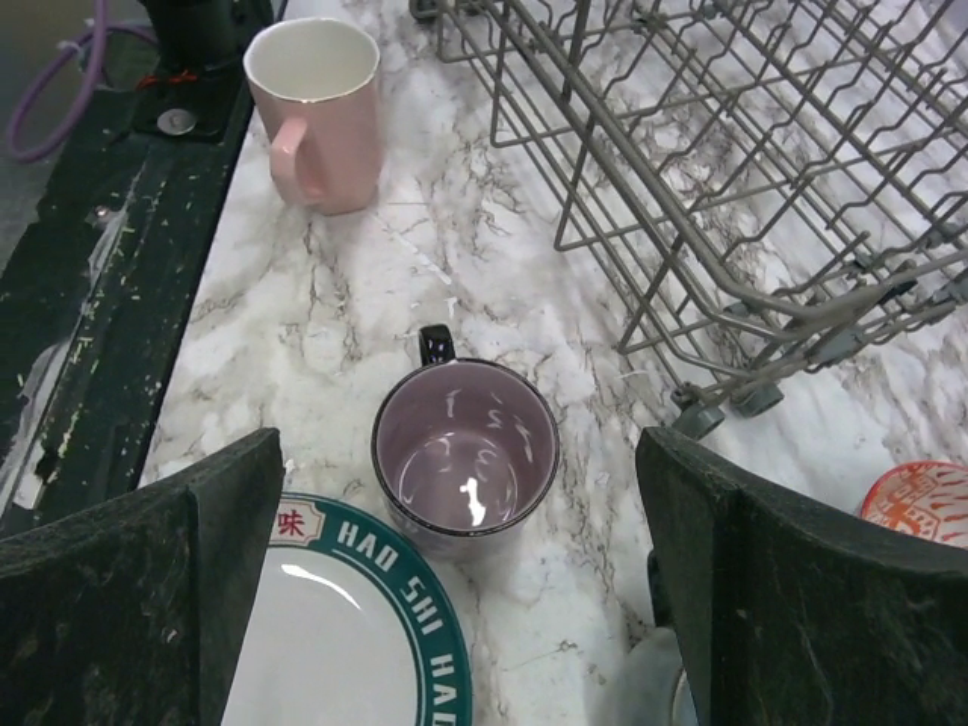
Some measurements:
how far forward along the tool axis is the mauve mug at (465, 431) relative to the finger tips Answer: Approximately 11.7 cm
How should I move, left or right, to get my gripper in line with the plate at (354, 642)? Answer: Left
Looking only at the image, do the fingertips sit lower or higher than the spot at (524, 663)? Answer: Higher
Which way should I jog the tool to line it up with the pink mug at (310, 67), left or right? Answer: Left
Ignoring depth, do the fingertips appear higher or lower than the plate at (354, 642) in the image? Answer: Higher
